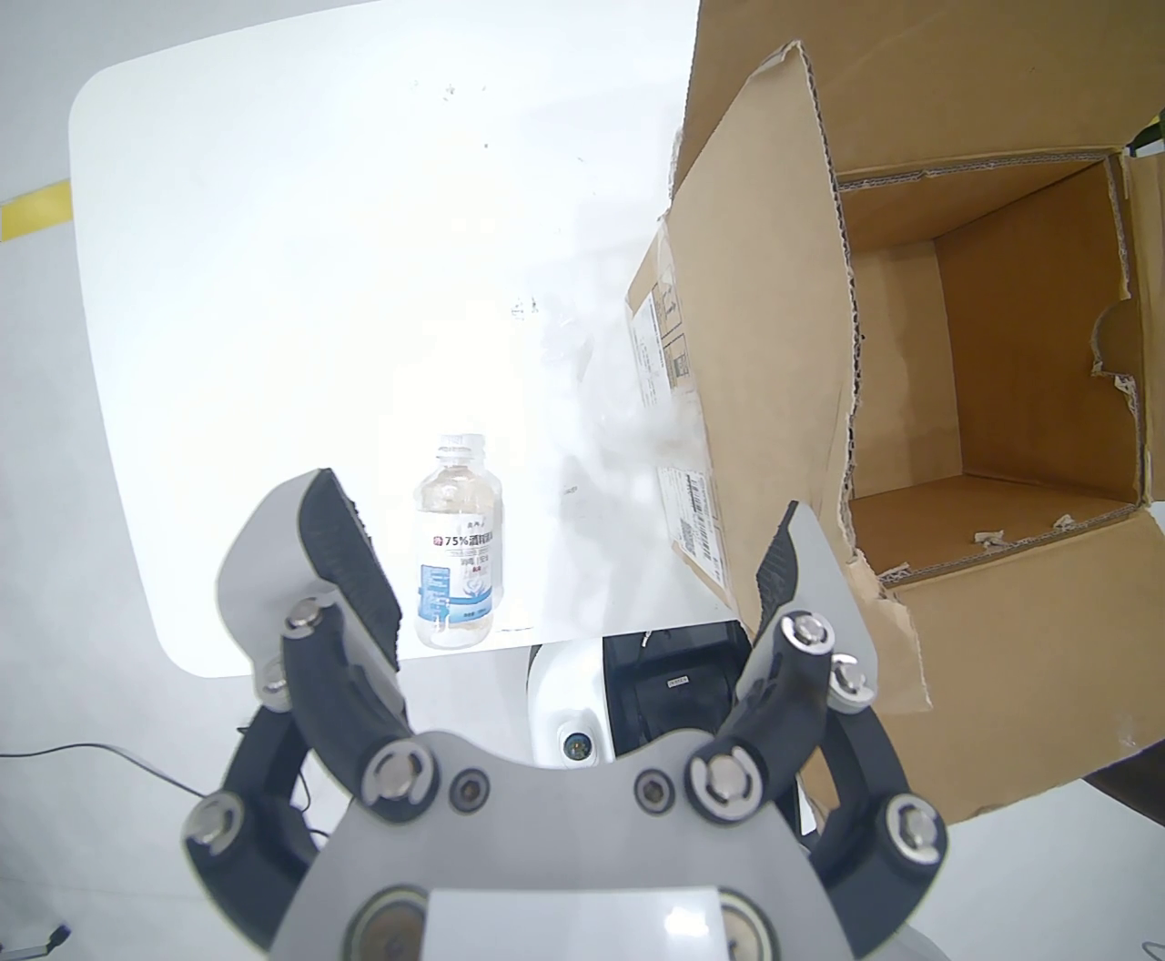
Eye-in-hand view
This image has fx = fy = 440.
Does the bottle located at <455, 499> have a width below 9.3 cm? yep
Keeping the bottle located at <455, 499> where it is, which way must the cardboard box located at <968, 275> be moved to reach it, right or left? left
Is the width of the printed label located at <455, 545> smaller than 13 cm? yep
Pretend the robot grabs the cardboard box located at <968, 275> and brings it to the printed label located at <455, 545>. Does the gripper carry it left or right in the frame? left
